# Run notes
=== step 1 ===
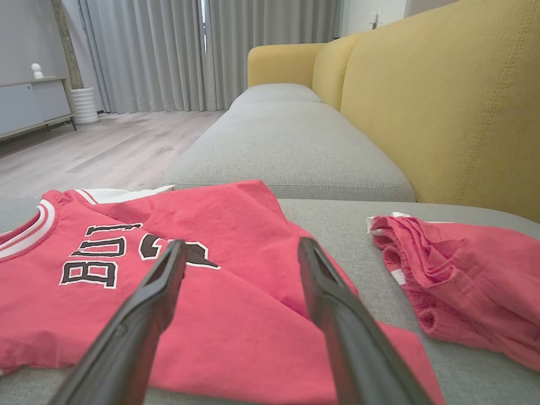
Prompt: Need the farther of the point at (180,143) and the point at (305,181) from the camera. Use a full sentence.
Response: Of the pair the point at (180,143) and the point at (305,181), the one farther out is the point at (180,143).

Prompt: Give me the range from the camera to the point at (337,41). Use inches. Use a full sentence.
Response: From the viewpoint of this photo, the point at (337,41) is 72.7 inches away.

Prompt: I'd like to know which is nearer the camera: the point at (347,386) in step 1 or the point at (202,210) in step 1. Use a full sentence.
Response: Looking at the point at (347,386) in step 1 and the point at (202,210) in step 1, what sits nearer the lens is the point at (347,386) in step 1.

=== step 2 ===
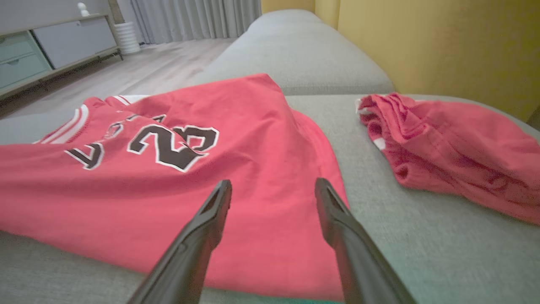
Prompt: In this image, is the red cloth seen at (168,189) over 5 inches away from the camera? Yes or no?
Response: yes

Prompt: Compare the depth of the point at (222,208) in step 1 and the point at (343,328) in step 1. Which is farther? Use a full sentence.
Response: Measured from the camera, the farther of the point at (222,208) in step 1 and the point at (343,328) in step 1 is the point at (222,208) in step 1.

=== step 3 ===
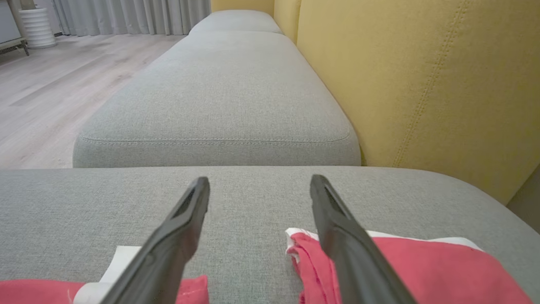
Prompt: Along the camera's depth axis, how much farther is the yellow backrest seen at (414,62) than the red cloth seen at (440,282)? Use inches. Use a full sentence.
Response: With the red cloth seen at (440,282) set to zero depth, the yellow backrest seen at (414,62) sits at 9.5 inches.

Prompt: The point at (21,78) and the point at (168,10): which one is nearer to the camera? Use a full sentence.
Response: Checking the point at (21,78) against the point at (168,10), the one with less depth is the point at (21,78).

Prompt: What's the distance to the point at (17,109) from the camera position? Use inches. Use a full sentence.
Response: The point at (17,109) appears at a camera distance of 49.3 inches.

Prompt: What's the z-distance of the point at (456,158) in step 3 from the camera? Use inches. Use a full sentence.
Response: In camera coordinates, the point at (456,158) in step 3 has a depth of 16.6 inches.

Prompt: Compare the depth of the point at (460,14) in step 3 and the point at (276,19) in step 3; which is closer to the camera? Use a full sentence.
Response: Of the point at (460,14) in step 3 and the point at (276,19) in step 3, the lower depth value goes to the point at (460,14) in step 3.

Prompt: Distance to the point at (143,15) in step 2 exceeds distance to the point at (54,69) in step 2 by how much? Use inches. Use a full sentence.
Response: Measured from the camera, the point at (143,15) in step 2 sits behind the point at (54,69) in step 2 by 52.4 inches.

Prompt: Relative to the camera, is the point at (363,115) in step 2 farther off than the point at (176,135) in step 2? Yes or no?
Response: yes

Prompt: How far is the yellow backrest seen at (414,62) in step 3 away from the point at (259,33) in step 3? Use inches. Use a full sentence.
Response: The distance of the yellow backrest seen at (414,62) in step 3 from the point at (259,33) in step 3 is about 37.0 inches.

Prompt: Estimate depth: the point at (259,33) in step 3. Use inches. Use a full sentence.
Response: The camera's distance to the point at (259,33) in step 3 comes out to 47.0 inches.

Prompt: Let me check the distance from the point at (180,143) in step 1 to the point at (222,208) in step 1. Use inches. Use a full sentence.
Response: The point at (180,143) in step 1 and the point at (222,208) in step 1 sit about 80.2 inches from each other.

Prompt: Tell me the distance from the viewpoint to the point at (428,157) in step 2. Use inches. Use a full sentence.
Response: The range from the camera to the point at (428,157) in step 2 is 5.9 inches.

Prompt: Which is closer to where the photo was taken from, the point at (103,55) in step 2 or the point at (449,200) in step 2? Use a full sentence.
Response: Between the point at (103,55) in step 2 and the point at (449,200) in step 2, the one more in the foreground is the point at (449,200) in step 2.

